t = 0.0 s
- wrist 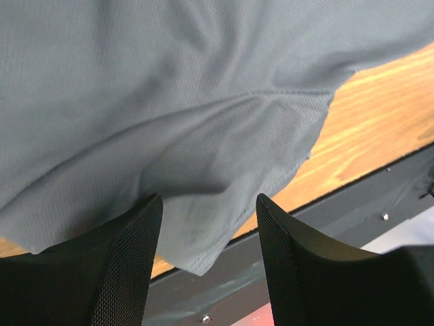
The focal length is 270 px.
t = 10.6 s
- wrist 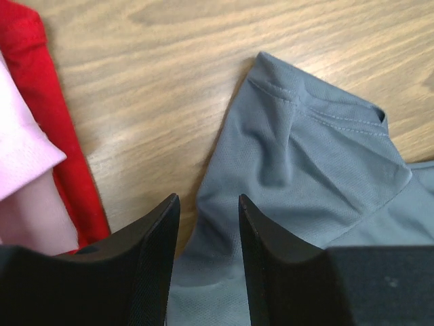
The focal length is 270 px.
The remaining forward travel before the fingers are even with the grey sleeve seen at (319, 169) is 37 mm.
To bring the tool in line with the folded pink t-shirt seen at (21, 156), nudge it left.
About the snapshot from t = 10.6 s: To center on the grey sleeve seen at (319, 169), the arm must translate right.
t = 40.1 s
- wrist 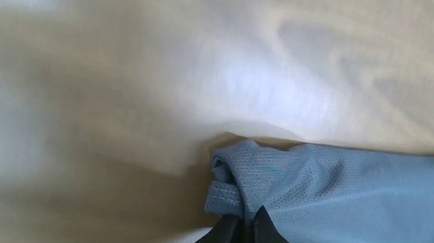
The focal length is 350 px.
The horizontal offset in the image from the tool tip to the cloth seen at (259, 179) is 6 mm to the right.
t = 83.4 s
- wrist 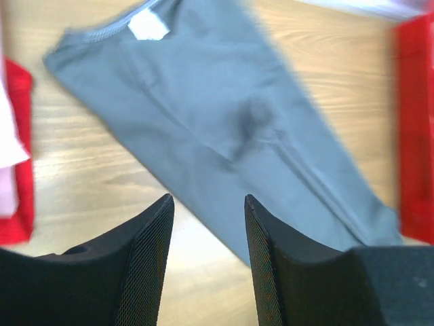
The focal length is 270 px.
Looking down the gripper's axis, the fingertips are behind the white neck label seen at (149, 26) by 213 mm.
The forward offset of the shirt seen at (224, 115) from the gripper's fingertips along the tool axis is 177 mm.
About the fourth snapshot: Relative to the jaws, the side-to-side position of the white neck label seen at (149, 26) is 67 mm to the left.
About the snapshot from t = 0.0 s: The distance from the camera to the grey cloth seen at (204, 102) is 140 mm.
